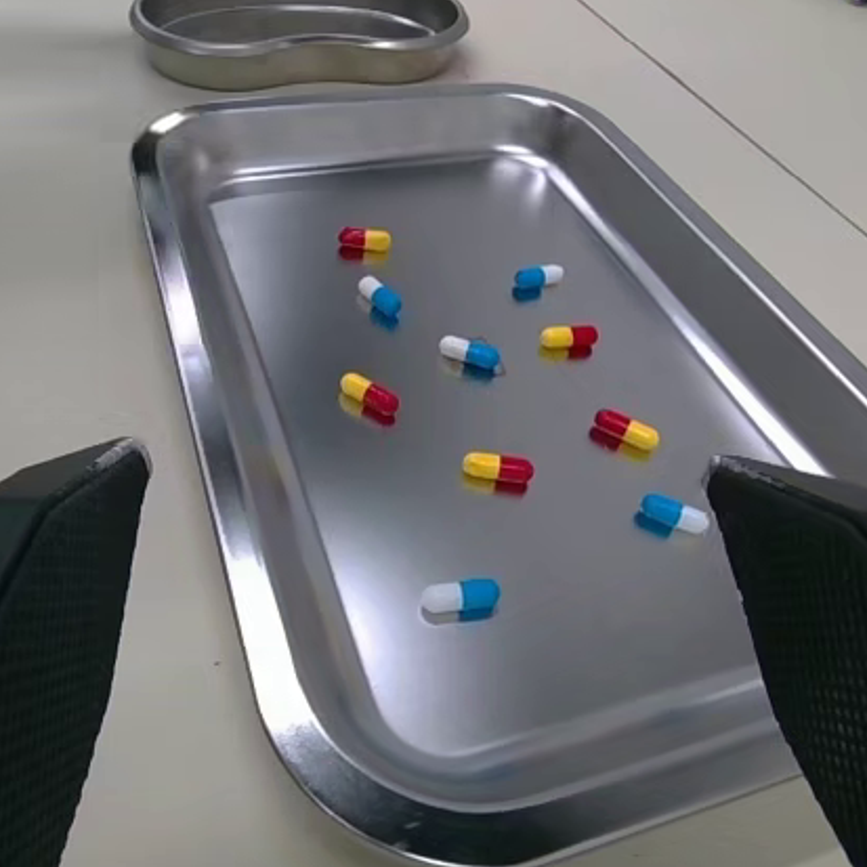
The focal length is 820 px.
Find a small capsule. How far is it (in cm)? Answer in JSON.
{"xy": [668, 511], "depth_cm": 23.2}
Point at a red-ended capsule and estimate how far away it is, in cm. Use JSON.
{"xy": [616, 423], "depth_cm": 25.5}
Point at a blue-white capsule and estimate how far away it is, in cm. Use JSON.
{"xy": [477, 353], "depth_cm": 27.3}
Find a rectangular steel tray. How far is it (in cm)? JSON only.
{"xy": [561, 725], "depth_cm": 19.3}
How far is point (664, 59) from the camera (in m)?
0.474
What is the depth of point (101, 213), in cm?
32.6
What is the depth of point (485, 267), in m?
0.317
